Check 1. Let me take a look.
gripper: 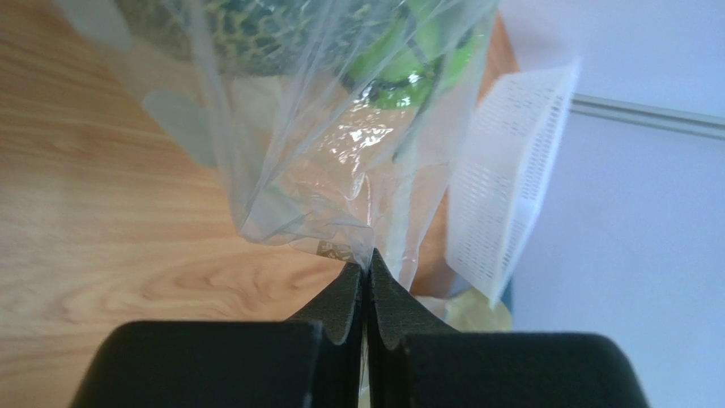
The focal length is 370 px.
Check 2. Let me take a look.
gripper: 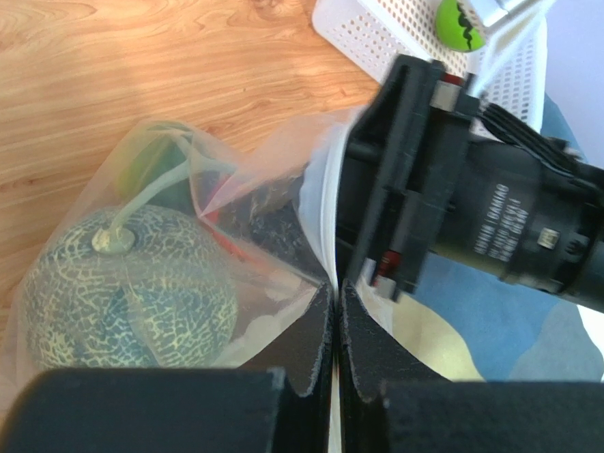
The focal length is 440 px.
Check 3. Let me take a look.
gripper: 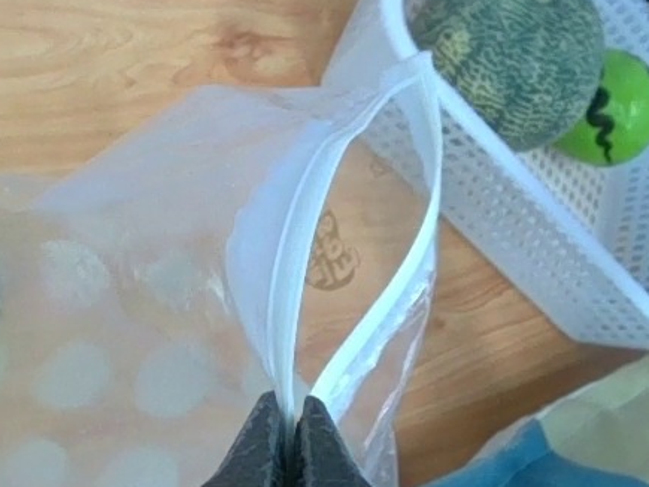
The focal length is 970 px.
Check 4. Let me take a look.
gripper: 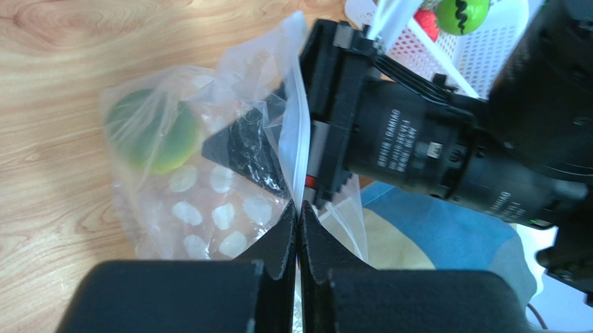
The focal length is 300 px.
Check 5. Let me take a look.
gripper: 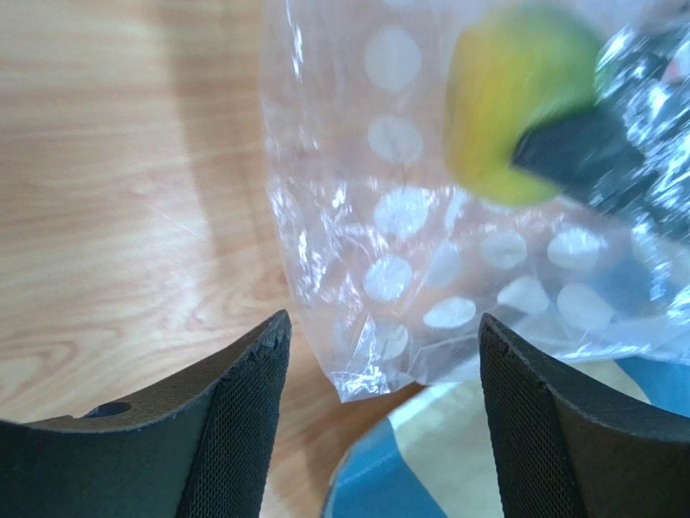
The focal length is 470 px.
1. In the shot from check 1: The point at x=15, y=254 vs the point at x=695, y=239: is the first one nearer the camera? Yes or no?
Yes.
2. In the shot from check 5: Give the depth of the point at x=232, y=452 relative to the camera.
3.8 inches.
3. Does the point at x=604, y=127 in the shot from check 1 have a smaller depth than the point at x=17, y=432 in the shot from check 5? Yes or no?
No.
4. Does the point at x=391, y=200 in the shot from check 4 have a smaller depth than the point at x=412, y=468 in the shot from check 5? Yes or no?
No.
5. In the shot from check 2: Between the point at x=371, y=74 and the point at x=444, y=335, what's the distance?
12.7 inches.
